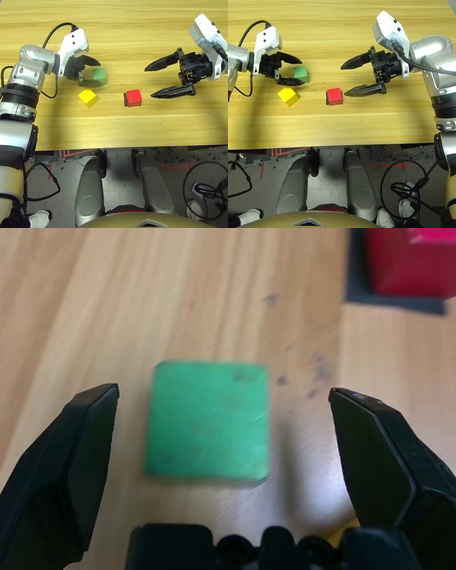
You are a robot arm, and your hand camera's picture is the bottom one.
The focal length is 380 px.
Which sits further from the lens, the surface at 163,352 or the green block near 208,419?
I think the surface at 163,352.

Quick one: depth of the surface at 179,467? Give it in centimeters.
That's 11.7 centimeters.

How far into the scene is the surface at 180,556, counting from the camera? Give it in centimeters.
I'd say 6.0 centimeters.

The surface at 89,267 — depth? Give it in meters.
Roughly 0.185 meters from the viewpoint.

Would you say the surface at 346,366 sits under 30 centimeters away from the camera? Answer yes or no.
Yes

